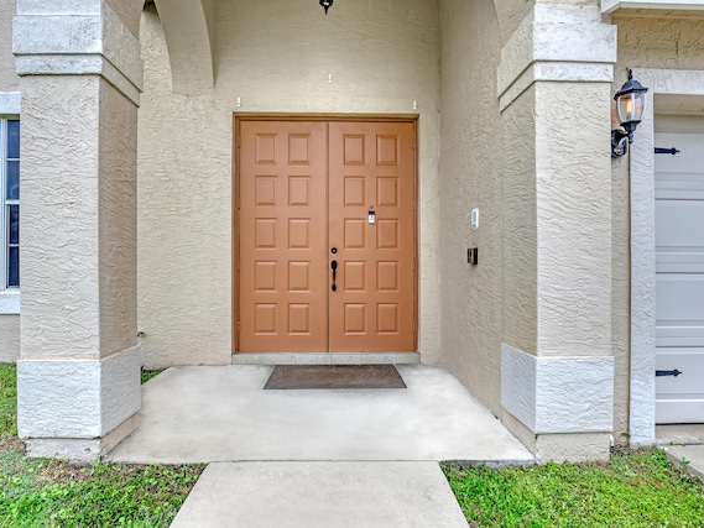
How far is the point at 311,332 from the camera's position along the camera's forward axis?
4464mm

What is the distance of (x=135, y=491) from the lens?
1995mm

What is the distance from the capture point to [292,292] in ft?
14.7

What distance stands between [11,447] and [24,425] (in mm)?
248

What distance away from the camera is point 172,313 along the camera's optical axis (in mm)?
4245

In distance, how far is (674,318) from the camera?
292 cm

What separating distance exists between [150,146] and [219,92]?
3.03 feet

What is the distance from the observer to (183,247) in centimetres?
426

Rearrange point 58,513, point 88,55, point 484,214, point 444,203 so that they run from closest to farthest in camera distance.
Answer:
point 58,513 → point 88,55 → point 484,214 → point 444,203

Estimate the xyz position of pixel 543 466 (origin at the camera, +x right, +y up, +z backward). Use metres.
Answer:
(1.07, -1.14, -2.34)

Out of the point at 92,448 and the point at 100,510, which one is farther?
the point at 92,448

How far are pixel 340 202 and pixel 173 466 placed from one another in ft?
9.88

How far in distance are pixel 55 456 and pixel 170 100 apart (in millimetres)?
3444

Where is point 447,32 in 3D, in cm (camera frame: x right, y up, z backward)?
(96, 235, -421)

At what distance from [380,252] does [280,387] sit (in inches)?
71.4

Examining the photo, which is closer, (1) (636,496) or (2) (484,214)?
(1) (636,496)

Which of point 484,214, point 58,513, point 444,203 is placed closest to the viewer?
point 58,513

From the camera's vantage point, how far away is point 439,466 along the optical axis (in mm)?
2249

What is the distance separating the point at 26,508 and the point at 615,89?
154 inches

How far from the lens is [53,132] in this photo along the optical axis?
7.44ft

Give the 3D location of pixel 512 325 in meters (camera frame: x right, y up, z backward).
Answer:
(1.03, -0.40, -2.69)

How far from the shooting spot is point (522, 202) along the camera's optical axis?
2579 mm
